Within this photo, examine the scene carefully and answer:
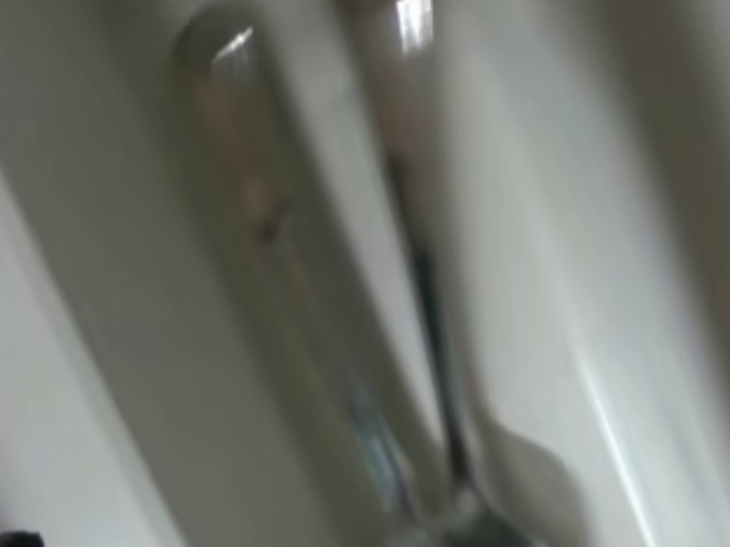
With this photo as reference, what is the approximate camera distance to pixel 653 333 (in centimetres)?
17.0

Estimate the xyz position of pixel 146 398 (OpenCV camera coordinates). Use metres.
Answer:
(-0.044, 0.025, 0.156)

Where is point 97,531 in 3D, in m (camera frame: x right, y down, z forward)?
(-0.070, 0.068, 0.201)

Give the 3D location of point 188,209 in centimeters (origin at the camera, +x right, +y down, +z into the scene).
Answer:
(-4.1, -1.5, 18.1)

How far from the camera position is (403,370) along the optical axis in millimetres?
180

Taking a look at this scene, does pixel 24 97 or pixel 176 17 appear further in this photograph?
pixel 176 17

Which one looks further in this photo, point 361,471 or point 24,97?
point 361,471

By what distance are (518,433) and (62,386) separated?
4.47 inches

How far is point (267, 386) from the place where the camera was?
18.6 cm

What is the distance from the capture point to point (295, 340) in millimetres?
184

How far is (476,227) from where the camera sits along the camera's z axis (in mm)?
171

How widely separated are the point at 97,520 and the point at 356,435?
74mm

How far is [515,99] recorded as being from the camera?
163mm

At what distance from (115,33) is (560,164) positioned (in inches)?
4.06

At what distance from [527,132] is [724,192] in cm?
4.6

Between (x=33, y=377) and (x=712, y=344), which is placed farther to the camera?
(x=33, y=377)

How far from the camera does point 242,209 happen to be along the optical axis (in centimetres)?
18.0

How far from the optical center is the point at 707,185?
163 mm

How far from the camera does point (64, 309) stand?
0.472 ft

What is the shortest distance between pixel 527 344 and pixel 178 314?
0.260 feet

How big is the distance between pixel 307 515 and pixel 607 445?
0.074 m
